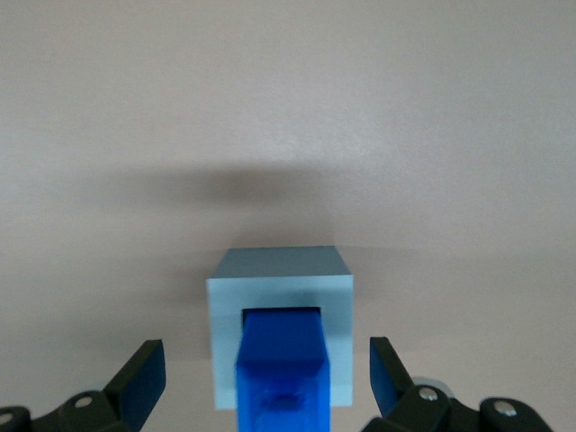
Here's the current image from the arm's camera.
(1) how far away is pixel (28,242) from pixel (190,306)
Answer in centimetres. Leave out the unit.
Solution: 14.5
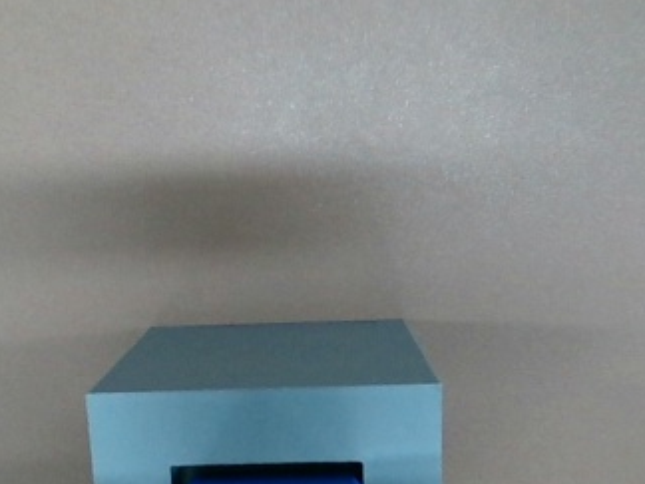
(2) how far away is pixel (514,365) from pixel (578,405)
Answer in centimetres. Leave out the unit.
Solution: 2.8
